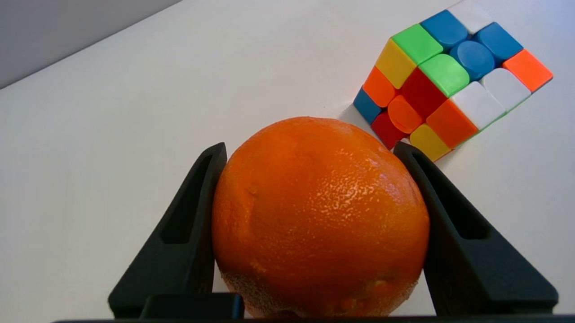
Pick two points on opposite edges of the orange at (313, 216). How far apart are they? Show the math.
True size ≈ 6.2 cm
Edge pixels: (212, 217), (427, 215)
Size in pixels = √((427 - 212)² + (217 - 215)²) = 215 px
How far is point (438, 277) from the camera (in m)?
0.082
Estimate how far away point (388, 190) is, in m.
0.075
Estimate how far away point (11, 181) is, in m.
0.144
